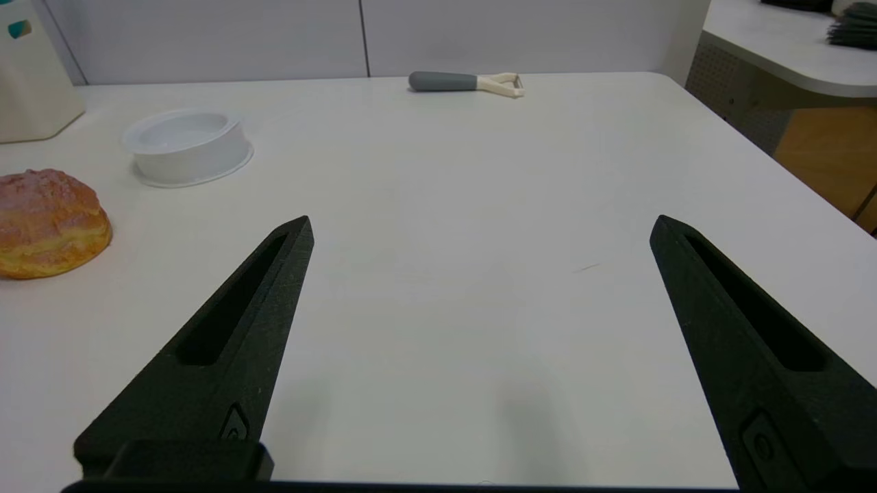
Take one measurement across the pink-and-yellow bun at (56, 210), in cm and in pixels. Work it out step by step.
Real size ~ 7.2 cm
Opposite edges: (56, 170), (56, 275)
Size in pixels = 275 - 170 = 105 px
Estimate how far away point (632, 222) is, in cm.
34.1
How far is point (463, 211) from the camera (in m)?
0.36
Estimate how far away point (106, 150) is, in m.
0.45
